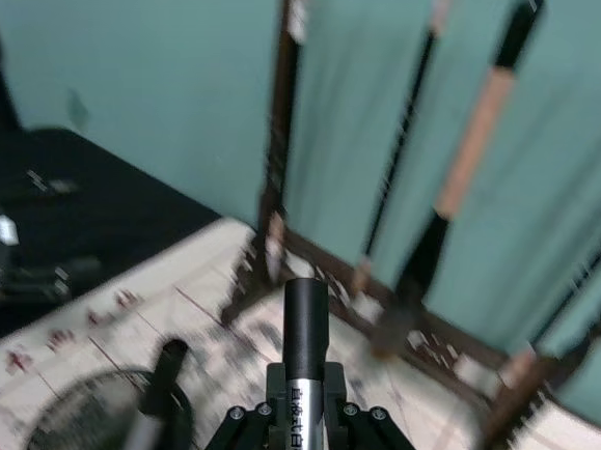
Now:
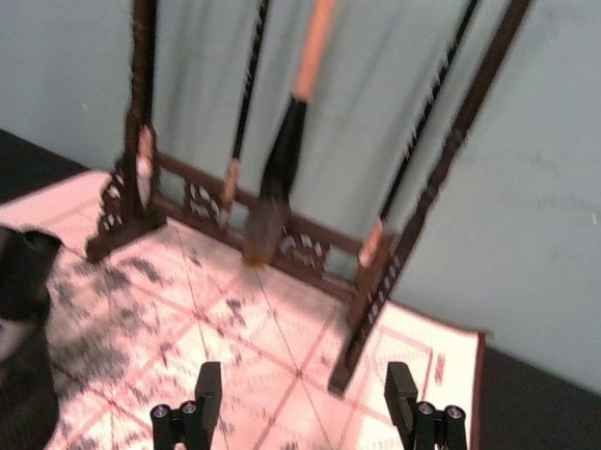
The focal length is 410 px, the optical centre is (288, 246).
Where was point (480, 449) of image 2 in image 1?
out of view
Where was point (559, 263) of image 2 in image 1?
out of view
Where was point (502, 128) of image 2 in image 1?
out of view
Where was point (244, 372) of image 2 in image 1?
hidden
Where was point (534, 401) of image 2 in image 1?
out of view
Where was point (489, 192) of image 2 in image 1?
out of view
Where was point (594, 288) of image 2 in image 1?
out of view
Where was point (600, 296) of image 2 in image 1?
out of view
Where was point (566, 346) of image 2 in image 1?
out of view
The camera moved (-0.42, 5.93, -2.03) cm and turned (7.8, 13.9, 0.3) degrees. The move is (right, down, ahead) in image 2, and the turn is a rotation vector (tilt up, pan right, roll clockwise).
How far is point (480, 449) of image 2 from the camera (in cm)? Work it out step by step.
Same point in image 1: out of view, so can't triangulate
Estimated depth ≈ 32.2 cm
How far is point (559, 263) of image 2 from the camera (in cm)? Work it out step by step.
Same point in image 1: out of view, so can't triangulate
Estimated depth ≈ 36.0 cm
